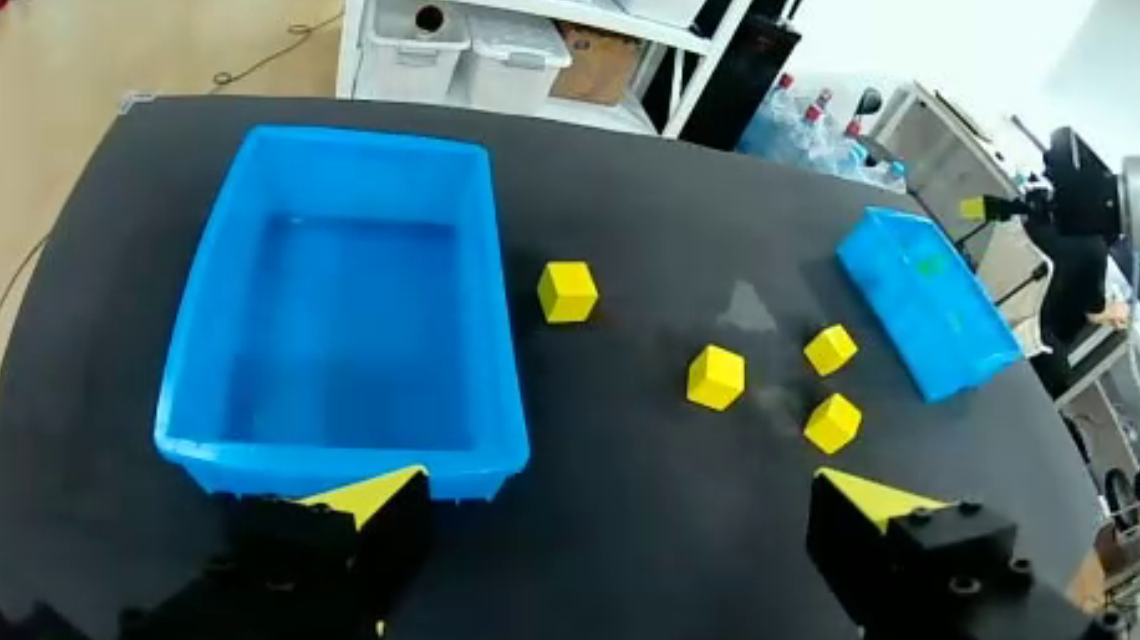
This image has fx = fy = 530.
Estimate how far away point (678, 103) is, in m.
1.752
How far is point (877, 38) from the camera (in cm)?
211.0
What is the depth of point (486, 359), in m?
0.260
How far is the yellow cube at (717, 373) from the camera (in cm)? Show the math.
Real size ≈ 4.2 cm
Endpoints: (707, 406), (725, 350)
Apparent size = √((725 − 707)² + (406 − 350)²) = 59 px
Distance from the camera = focal length × real size / apparent size = 530 × 4.2 / 59 = 37.7 cm
